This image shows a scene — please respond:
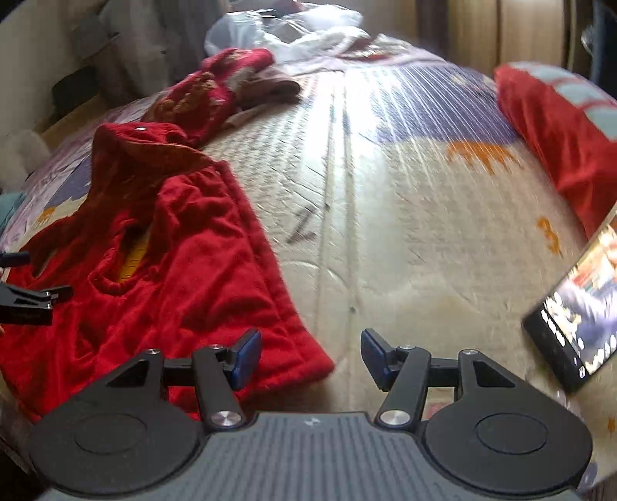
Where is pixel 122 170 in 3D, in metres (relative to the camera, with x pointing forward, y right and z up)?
(0.381, -0.310, 0.157)

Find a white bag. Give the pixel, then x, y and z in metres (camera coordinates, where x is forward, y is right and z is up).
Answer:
(284, 26), at (1.042, -0.129, 1.168)

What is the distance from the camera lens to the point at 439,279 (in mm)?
211

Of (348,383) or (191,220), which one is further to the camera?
(191,220)

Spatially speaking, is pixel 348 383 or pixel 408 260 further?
pixel 408 260

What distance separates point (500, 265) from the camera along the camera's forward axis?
0.209 meters

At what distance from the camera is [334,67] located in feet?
2.414

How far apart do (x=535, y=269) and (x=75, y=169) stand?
3.537ft

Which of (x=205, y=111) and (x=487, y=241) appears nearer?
(x=487, y=241)

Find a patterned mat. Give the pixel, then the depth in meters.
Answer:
(386,193), 0.286 meters

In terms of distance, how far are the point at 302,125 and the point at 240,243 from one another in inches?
11.34

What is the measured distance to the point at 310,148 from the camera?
375 millimetres

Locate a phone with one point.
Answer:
(578, 309)

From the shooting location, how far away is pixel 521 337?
0.542ft

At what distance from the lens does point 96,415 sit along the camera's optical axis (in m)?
0.046

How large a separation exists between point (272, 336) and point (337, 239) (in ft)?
0.367

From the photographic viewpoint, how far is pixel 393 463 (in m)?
0.043

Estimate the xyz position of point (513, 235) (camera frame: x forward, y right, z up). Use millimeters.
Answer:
(225, 194, 29)

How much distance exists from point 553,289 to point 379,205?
0.599 ft

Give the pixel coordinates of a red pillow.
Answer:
(555, 128)

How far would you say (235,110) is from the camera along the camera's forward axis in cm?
49.8
